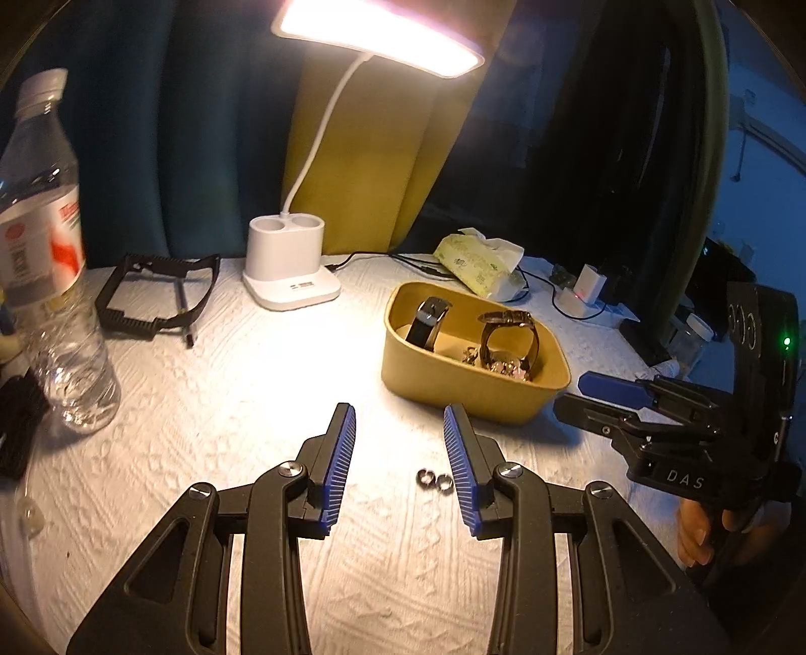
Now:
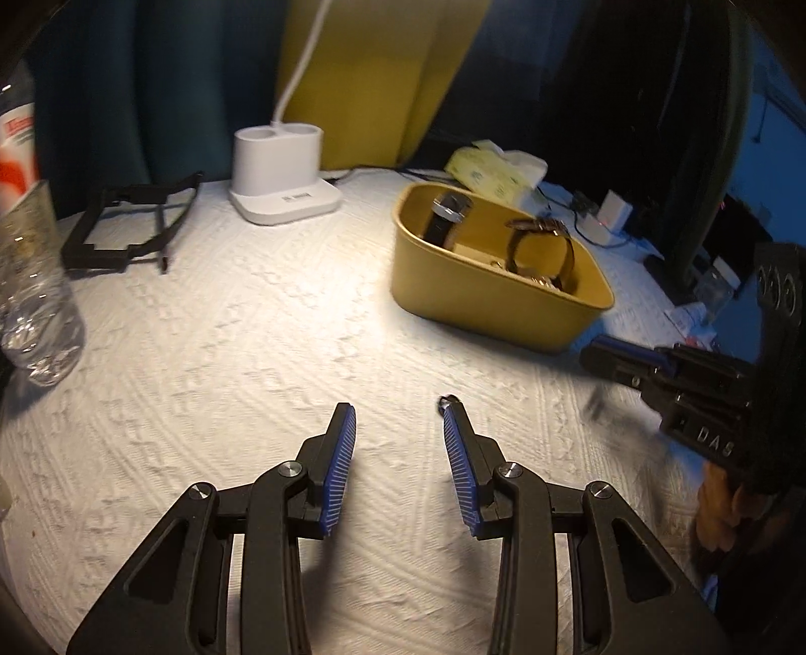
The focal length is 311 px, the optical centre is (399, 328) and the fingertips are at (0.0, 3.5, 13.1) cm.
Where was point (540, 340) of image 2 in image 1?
[506, 416]
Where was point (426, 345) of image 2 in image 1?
[410, 424]
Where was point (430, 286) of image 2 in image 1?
[412, 376]
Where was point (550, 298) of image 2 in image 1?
[510, 386]
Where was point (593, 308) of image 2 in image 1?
[549, 389]
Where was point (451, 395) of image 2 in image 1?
[428, 467]
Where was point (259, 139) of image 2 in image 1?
[270, 231]
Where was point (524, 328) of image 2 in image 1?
[491, 408]
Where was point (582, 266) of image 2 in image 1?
[547, 349]
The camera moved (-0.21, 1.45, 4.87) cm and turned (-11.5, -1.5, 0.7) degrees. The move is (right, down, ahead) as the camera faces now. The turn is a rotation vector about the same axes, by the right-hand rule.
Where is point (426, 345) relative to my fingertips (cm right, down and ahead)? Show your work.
Same point in image 1: (410, 424)
Lens distortion: too large to triangulate
Estimated depth ≈ 19.1 cm
Right of the camera = (x − centre x) × depth ÷ focal length = (426 − 399) × 19.1 ÷ 311 = 1.7 cm
Down from the camera = (y − centre y) × depth ÷ focal length = (345 − 328) × 19.1 ÷ 311 = 1.0 cm
Offset = (right, down, depth) − fingertips = (1.7, 1.0, 19.1) − (0.0, 3.5, 13.1) = (1.7, -2.5, 6.0) cm
Between the fingers? no
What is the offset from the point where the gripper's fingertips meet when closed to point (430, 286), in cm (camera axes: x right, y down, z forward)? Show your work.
Same point in image 1: (412, 376)
Lens distortion: small
Corrected for the turn = (412, 376) rotated by (11.5, 1.5, -0.7) degrees = (420, 313)
Disparity in y = 313 − 286 = 27 px
Pixels from centre = 313 − 328 = -15 px
Depth = (focal length × move down − pixels from centre × move ahead) ÷ disparity = (311 × 1.45 − (-15) × 4.87) ÷ 27 = (450.95 − (-73.05)) ÷ 27 = 524 ÷ 27 = 19.4 cm
Right of the camera = (x − centre x) × depth ÷ focal length = (430 − 399) × 19.4 ÷ 311 = 1.9 cm
Down from the camera = (y − centre y) × depth ÷ focal length = (286 − 328) × 19.4 ÷ 311 = -2.6 cm
Offset = (right, down, depth) − fingertips = (1.9, -2.6, 19.4) − (0.0, 3.5, 13.1) = (1.9, -6.1, 6.3) cm
Between the fingers? no
